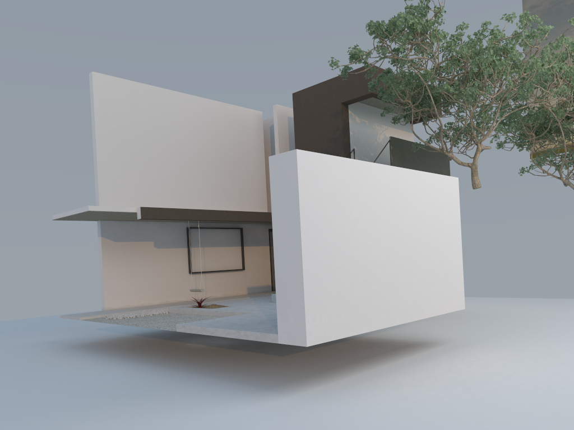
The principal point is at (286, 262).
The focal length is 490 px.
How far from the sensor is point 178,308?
1084 cm

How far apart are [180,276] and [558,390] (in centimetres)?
992

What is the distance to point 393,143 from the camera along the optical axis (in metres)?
12.7

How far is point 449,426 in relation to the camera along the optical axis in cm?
476

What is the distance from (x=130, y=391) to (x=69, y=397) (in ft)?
2.61

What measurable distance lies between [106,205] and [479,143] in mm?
8776

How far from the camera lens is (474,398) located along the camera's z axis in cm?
561

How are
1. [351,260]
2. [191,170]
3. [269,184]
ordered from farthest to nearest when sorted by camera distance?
[269,184] > [191,170] > [351,260]

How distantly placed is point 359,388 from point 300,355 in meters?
2.50

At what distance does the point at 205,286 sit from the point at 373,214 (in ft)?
26.6

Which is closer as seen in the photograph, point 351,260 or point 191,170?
point 351,260

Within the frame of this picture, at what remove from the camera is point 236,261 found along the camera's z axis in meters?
14.9

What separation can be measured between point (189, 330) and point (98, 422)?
92.0 inches

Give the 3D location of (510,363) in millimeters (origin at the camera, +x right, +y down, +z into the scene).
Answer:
(3282, 1491, 7272)

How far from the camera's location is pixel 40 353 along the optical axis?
34.2ft

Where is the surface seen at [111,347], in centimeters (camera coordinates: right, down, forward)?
(-378, 185, 1067)

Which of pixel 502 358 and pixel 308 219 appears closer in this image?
pixel 308 219

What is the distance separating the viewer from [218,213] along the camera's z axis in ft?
39.7

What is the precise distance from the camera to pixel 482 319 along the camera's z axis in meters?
12.0

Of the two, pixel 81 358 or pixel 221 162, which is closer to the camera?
pixel 81 358

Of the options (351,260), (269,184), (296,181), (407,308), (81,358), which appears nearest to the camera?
(296,181)

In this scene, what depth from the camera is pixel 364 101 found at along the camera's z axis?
44.6ft

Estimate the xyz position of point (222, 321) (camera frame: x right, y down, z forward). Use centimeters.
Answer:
(-104, 96, 791)
